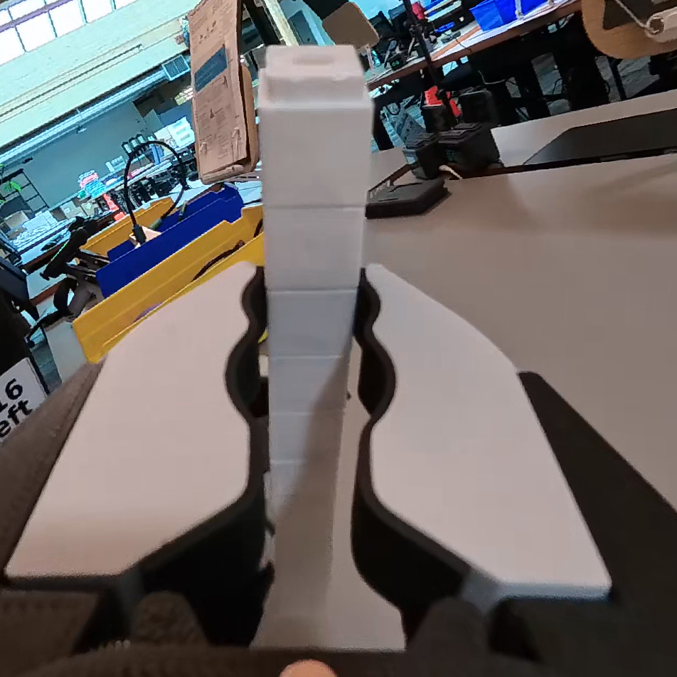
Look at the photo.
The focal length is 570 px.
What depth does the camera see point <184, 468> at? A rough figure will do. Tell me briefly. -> Maybe 77 millimetres.
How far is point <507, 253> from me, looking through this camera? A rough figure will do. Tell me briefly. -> Maybe 532 millimetres.
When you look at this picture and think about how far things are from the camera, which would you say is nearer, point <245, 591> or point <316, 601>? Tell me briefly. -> Pretty sure it's point <316, 601>.
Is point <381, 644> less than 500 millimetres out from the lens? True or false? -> True
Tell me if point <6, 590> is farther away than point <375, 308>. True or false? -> False
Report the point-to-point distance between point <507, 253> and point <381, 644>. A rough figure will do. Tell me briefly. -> The distance is about 367 millimetres.
